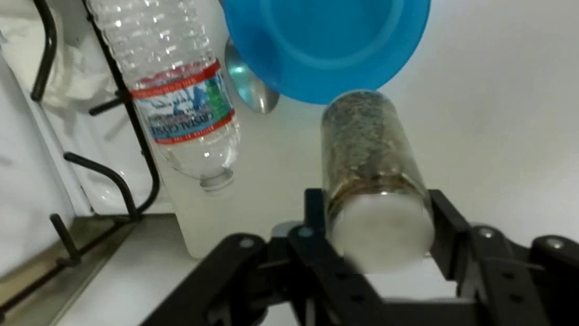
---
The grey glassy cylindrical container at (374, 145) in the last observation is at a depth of 0.156 m.
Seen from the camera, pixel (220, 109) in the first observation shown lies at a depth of 0.275 m.
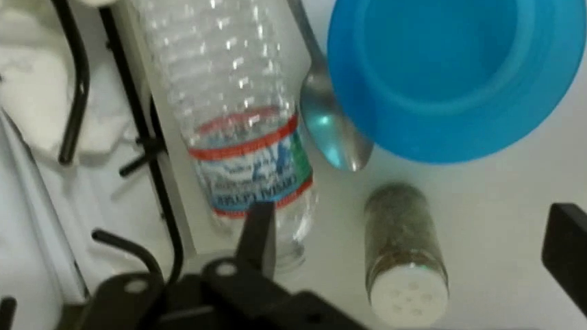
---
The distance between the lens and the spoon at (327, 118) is 0.283 m.
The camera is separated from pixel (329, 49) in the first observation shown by 0.278 m.
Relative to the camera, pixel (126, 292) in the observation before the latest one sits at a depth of 0.391 m.
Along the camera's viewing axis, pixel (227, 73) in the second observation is 0.260 m out.
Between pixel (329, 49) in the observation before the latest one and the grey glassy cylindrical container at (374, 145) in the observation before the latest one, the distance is 0.143 m.
